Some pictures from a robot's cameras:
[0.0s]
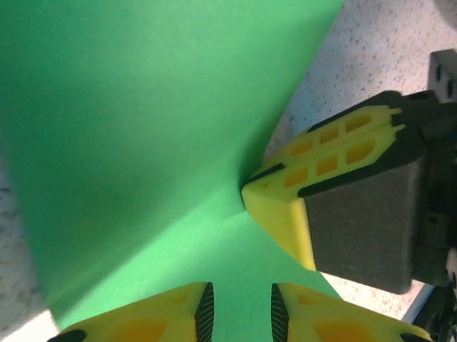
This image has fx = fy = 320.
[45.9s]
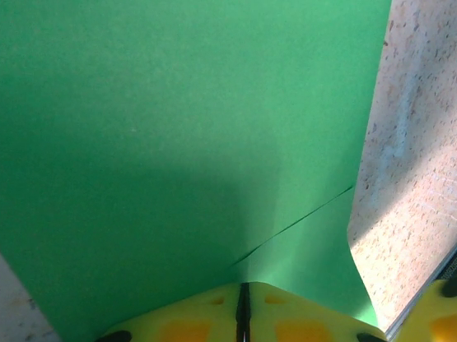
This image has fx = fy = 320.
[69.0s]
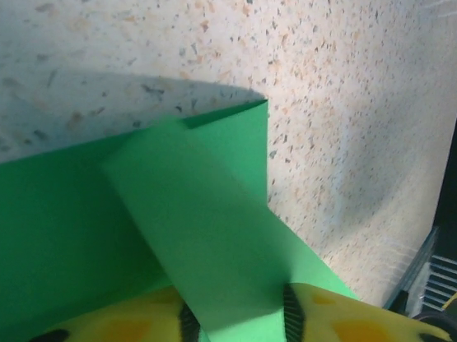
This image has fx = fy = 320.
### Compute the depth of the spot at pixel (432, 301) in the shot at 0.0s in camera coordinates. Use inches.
13 in.

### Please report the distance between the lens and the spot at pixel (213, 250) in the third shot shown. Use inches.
3 in.

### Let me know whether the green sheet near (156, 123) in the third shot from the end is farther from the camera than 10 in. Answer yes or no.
No.

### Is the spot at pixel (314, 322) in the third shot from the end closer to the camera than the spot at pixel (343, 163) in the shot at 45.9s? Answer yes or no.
Yes.

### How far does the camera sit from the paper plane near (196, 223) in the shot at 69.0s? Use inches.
3 in.

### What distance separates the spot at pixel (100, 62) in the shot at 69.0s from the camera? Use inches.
3 in.

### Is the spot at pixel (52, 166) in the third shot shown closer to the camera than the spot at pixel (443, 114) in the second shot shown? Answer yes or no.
Yes.

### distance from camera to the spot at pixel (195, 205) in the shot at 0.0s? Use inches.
5 in.

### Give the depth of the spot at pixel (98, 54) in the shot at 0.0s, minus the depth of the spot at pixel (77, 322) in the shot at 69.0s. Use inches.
1 in.

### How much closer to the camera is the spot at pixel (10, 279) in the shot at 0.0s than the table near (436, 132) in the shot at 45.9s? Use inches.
3 in.

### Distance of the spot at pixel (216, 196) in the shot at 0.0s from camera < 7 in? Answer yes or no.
Yes.

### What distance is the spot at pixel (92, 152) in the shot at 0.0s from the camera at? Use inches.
4 in.

